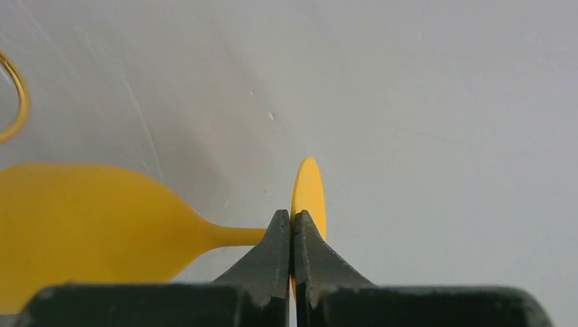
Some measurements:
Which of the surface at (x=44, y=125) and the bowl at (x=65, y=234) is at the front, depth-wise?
Closer: the bowl at (x=65, y=234)
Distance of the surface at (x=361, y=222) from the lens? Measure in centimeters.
Maybe 29.0 cm.
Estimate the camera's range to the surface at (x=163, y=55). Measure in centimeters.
The depth is 28.4 cm.
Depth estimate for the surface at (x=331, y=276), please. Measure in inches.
Roughly 3.2 in.
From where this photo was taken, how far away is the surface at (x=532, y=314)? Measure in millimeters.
That's 32 mm.
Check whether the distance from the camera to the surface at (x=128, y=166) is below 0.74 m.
Yep
